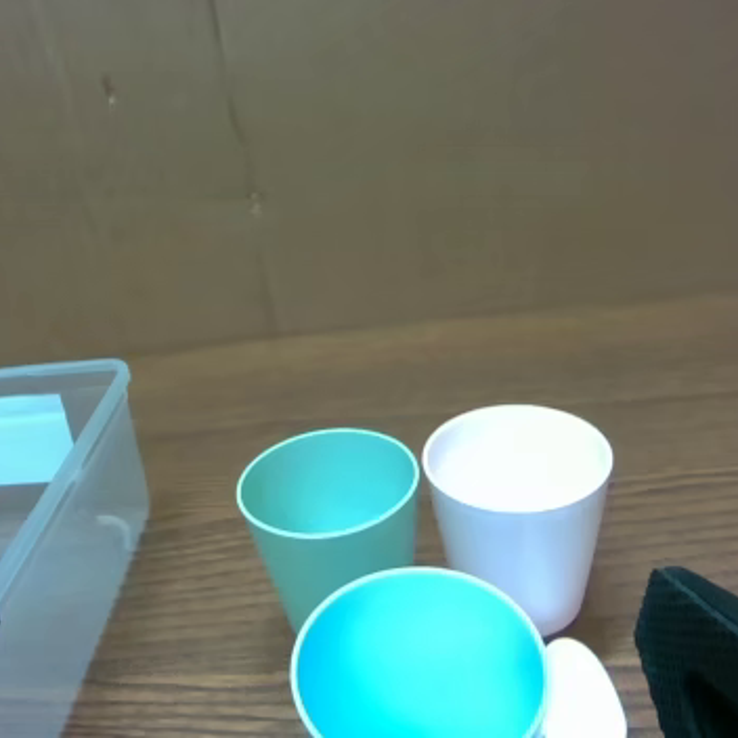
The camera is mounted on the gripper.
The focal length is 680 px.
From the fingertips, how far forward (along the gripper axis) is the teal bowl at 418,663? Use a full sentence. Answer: For the fingertips to be even with the teal bowl at 418,663, the arm must advance 0.104 m.
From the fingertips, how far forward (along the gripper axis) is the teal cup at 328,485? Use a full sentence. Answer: For the fingertips to be even with the teal cup at 328,485, the arm must advance 0.204 m.
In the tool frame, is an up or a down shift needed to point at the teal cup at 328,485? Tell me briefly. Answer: Shift down.
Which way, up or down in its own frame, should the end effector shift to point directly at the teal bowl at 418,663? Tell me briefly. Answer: Shift down.
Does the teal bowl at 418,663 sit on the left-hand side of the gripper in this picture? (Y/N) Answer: N
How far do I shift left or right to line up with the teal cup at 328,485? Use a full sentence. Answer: The lateral shift required before the jaws line up with the teal cup at 328,485 is 0.009 m right.
